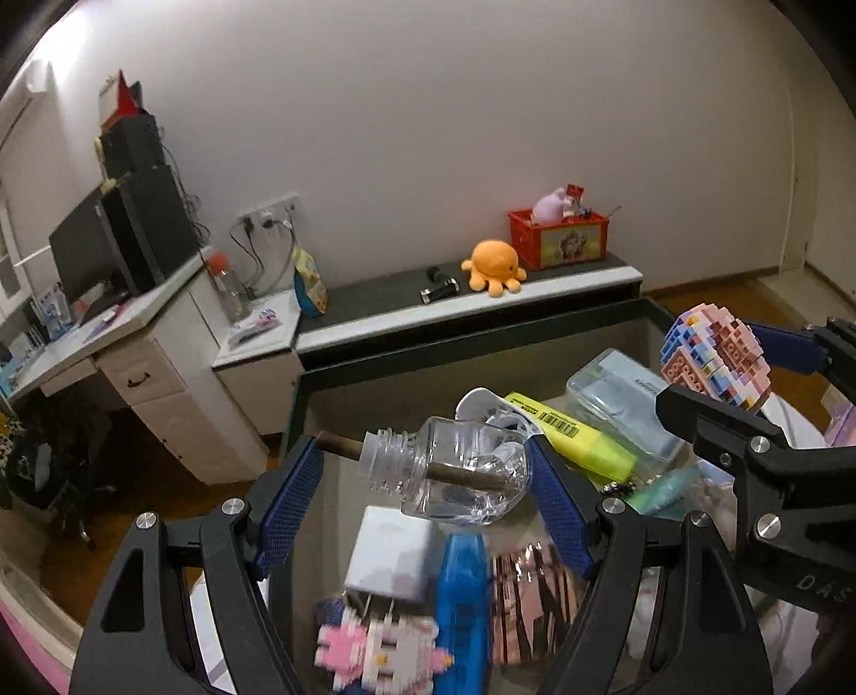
Q: will need to grip the orange plush toy, how wide is it
Options: 84 millimeters | 163 millimeters
A: 163 millimeters
Q: What's the z-distance of the orange plush toy from the camera?
Options: 2528 millimeters | 1543 millimeters | 4141 millimeters | 942 millimeters
A: 942 millimeters
